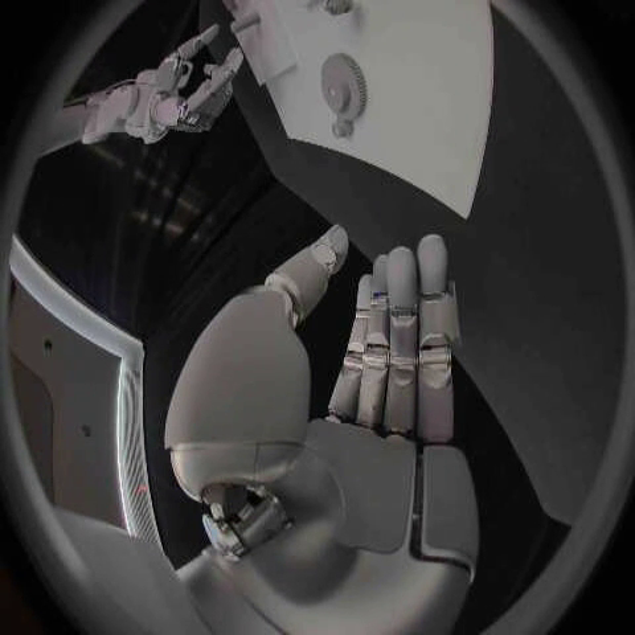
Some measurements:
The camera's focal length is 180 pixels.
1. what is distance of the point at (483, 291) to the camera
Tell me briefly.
Seen from the camera, the point at (483, 291) lies at a depth of 14.9 centimeters.
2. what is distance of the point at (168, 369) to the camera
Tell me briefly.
Seen from the camera, the point at (168, 369) lies at a depth of 117.1 centimeters.
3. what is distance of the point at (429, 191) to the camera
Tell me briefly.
Seen from the camera, the point at (429, 191) lies at a depth of 14.1 centimeters.
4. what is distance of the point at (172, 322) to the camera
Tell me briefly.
Seen from the camera, the point at (172, 322) lies at a depth of 132.6 centimeters.
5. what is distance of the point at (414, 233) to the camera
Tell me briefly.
Seen from the camera, the point at (414, 233) lies at a depth of 20.9 centimeters.
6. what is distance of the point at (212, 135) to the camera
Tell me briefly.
Seen from the camera, the point at (212, 135) lies at a depth of 96.4 centimeters.
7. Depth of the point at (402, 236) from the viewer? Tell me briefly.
In camera coordinates, the point at (402, 236) has a depth of 23.6 centimeters.
